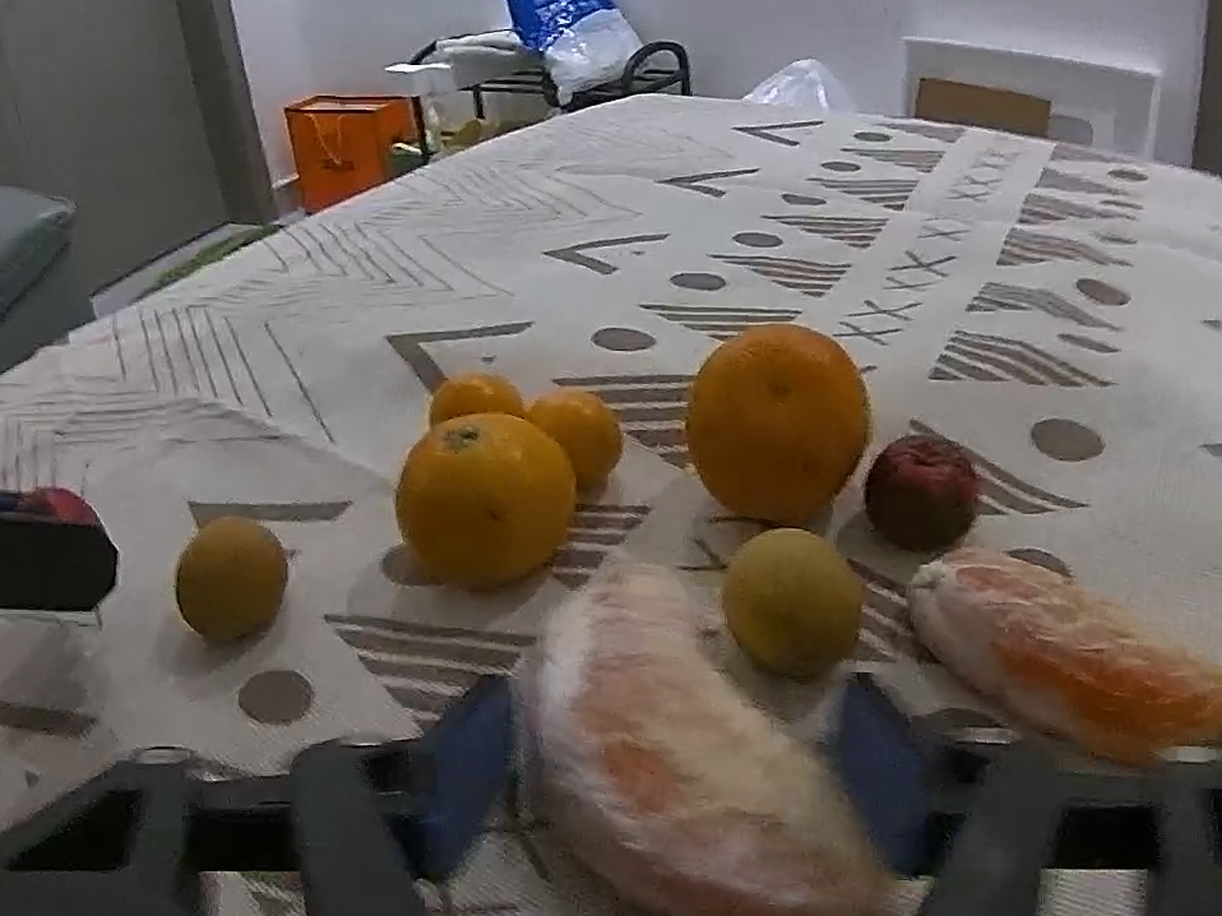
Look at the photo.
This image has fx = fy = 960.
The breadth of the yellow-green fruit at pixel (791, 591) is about 28 millimetres.
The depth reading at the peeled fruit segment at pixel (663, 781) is 120 millimetres.
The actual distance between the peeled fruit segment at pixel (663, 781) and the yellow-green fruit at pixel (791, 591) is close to 58 millimetres.
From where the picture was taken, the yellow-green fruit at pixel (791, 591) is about 170 millimetres away.
